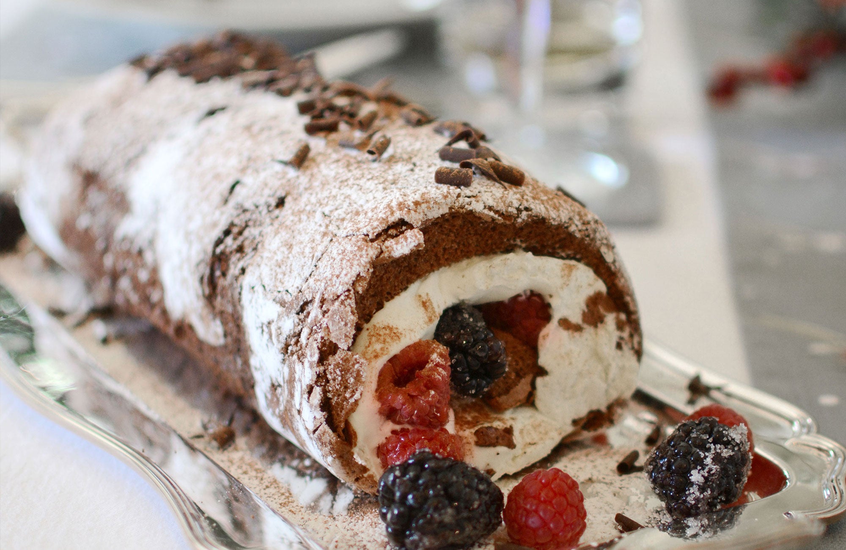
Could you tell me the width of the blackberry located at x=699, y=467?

0.023 m.

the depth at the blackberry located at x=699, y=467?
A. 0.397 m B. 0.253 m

B.

